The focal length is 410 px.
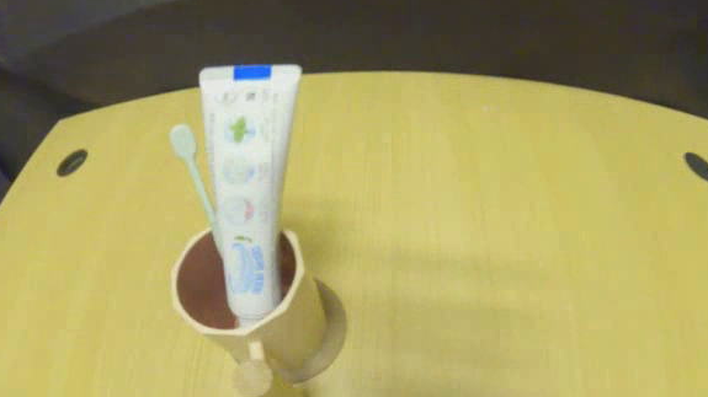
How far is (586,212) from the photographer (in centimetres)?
35.0

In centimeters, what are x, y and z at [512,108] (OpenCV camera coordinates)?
(19.6, -13.8, 45.9)

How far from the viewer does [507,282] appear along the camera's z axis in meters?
0.31

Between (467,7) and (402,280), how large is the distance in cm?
36.2

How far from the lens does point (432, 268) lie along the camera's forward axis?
12.66 inches

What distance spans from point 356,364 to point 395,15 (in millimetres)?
428

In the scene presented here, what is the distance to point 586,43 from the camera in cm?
40.1

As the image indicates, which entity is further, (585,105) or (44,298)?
(585,105)

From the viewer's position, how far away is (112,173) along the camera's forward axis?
446 millimetres

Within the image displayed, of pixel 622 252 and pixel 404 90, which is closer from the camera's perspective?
pixel 622 252

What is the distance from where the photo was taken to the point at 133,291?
12.91 inches

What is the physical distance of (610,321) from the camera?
0.27m

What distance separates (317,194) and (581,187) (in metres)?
0.28

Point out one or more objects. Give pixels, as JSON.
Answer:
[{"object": "round brown coaster", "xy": [325, 336]}, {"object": "pale green toothbrush", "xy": [195, 176]}]

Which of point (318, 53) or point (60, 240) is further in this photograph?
point (318, 53)

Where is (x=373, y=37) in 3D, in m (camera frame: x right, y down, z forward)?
(0.025, -0.235, 0.460)

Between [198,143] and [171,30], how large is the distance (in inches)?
7.54

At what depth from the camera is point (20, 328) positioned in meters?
0.31
